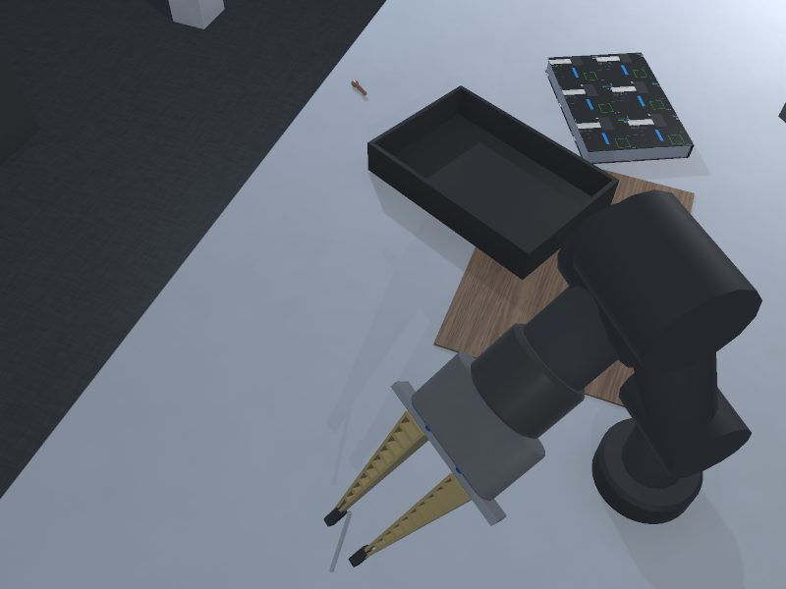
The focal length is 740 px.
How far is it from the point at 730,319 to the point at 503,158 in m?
0.590

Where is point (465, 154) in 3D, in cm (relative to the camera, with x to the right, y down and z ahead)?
(9.3, -17.9, 95.0)

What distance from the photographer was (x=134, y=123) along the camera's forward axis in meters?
2.089

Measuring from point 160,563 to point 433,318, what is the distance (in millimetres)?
355

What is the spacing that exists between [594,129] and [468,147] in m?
0.167

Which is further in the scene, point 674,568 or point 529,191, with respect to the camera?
point 529,191

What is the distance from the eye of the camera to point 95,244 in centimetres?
180.0

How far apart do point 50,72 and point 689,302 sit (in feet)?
7.564

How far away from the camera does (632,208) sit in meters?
0.400

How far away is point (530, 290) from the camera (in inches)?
32.12

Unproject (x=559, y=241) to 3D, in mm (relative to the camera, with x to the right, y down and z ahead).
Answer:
(189, -60, 840)

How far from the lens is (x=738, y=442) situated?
22.45 inches

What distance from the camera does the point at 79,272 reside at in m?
1.745

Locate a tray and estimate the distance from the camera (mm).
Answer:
(490, 179), 922 mm

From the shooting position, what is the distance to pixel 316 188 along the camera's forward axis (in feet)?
2.994

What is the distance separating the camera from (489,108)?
0.951 m

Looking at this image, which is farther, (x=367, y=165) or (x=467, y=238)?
(x=367, y=165)

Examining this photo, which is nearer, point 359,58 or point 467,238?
point 467,238
